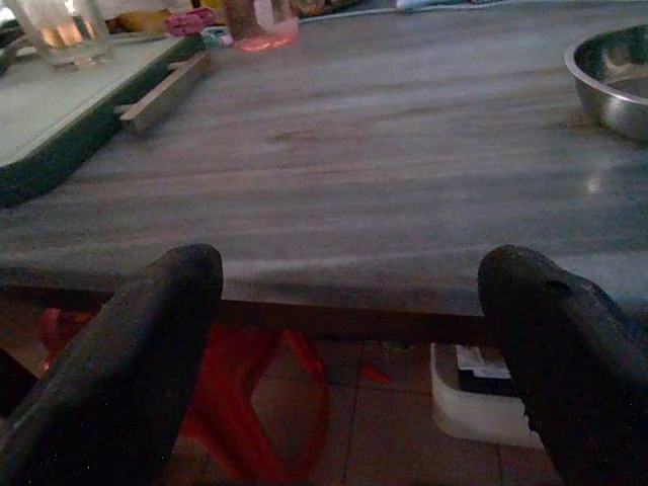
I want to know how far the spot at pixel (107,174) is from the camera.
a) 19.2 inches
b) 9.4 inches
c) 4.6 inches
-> b) 9.4 inches
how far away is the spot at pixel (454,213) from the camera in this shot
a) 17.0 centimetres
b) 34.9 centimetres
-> a) 17.0 centimetres
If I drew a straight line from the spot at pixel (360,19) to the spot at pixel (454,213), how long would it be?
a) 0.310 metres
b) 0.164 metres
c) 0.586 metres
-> a) 0.310 metres
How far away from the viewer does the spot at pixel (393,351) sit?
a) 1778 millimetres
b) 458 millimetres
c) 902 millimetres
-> c) 902 millimetres
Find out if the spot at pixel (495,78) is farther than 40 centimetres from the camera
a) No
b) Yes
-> a) No
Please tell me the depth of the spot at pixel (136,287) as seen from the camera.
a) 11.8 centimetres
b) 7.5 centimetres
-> b) 7.5 centimetres
